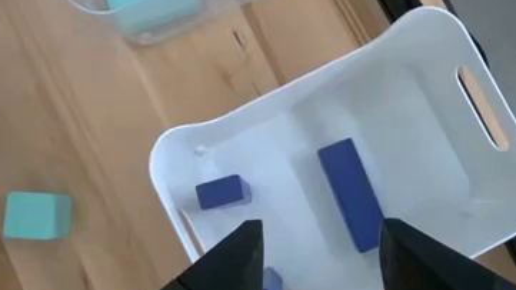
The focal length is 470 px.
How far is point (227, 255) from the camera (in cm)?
8.5
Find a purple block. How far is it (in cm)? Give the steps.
Location: (339, 159)
Opposite edges: (334, 145), (375, 246)
Span in pixels = sqrt((375 - 334)^2 + (246 - 145)^2) = 109 px
Actual span: about 7.4 cm
Distance from the camera = focal length * actual span / span in pixels = 470 * 7.4 / 109 = 31.9 cm
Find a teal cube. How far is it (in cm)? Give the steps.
Location: (37, 212)
Opposite edges: (37, 193), (37, 239)
Span in pixels = 239 - 193 = 46 px
Actual span: about 2.9 cm
Distance from the camera = focal length * actual span / span in pixels = 470 * 2.9 / 46 = 29.6 cm
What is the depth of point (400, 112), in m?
0.337
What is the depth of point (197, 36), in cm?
33.9
